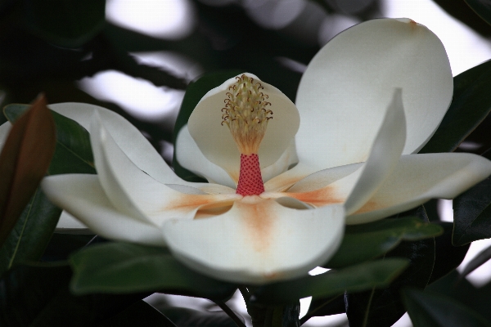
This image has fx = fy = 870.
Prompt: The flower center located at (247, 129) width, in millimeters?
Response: 23

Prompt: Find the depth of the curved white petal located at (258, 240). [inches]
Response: 13.8

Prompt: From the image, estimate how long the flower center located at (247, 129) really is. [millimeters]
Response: 63

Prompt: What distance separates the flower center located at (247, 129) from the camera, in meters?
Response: 0.455

